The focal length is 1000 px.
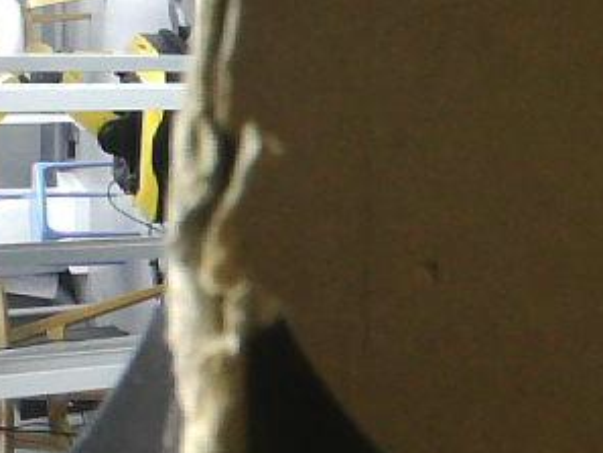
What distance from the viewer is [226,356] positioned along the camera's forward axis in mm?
102

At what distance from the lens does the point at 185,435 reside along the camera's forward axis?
0.290 ft

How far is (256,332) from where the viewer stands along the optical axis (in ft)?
0.351

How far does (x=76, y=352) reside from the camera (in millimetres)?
2107
